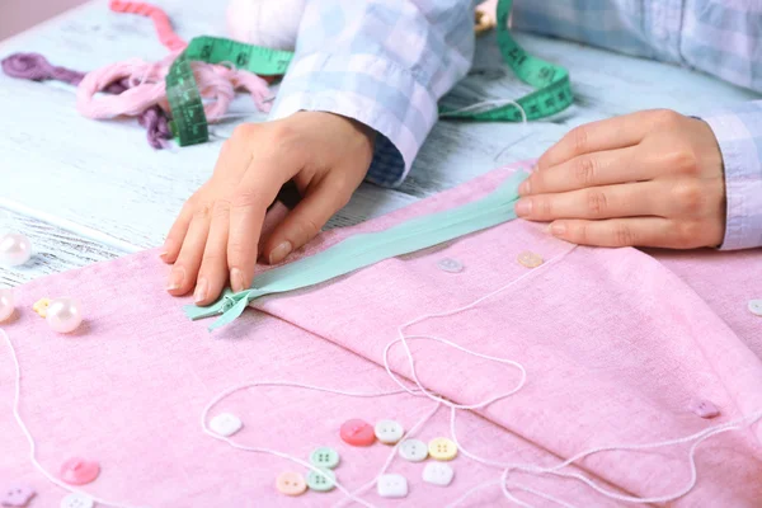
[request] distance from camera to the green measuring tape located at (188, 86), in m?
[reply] 1.33 metres
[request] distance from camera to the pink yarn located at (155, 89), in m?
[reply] 1.34 metres
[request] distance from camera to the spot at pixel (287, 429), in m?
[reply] 0.95 metres
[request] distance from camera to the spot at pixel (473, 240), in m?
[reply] 1.15 metres
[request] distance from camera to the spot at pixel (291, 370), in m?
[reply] 1.00 metres
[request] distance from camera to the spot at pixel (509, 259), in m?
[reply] 1.12 metres
